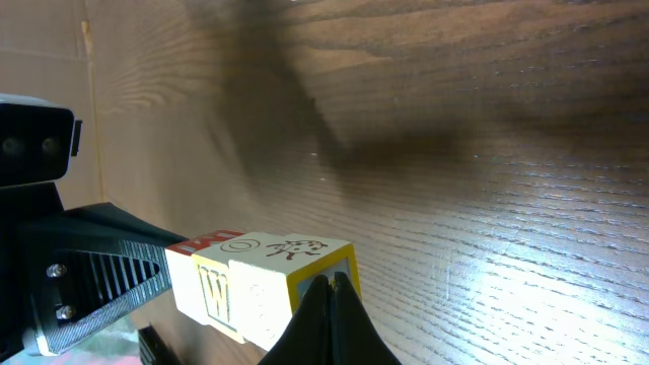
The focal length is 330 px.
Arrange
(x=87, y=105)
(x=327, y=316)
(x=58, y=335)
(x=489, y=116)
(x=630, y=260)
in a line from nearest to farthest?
(x=327, y=316)
(x=630, y=260)
(x=489, y=116)
(x=58, y=335)
(x=87, y=105)

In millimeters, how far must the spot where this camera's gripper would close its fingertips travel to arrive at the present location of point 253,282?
22

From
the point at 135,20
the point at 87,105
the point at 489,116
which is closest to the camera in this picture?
the point at 489,116

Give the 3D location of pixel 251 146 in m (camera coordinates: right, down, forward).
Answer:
(-0.058, -0.029, 0.274)

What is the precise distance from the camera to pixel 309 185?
0.223 m

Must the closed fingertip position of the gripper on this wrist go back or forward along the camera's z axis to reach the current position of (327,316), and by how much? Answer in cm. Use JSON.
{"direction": "back", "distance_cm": 2.4}

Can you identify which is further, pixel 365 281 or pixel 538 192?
pixel 365 281

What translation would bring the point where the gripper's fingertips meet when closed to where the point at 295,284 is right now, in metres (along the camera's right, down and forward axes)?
(-0.007, -0.006, -0.003)

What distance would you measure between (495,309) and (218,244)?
12.0 centimetres

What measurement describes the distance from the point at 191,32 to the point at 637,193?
1.219 feet

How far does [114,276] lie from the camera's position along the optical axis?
162 mm

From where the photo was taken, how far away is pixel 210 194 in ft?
1.127

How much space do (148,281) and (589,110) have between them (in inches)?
7.74

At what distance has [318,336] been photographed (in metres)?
0.063

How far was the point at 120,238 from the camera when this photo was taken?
0.159 m

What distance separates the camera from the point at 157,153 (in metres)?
0.462

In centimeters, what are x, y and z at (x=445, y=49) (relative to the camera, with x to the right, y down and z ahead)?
(5.5, -5.8, 14.5)

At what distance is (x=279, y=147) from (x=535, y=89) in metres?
0.166

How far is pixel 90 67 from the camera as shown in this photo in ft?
2.586

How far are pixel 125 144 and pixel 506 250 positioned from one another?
2.113 feet

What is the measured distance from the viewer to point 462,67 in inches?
5.52

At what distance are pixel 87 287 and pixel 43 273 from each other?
0.020m

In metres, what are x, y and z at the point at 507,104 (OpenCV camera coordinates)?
(0.073, -0.030, 0.129)

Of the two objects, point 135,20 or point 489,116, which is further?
point 135,20

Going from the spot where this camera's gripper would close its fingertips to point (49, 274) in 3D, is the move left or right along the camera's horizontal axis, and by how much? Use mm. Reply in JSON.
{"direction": "left", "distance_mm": 129}

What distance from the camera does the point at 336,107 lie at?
198 millimetres

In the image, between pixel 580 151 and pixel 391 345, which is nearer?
pixel 580 151
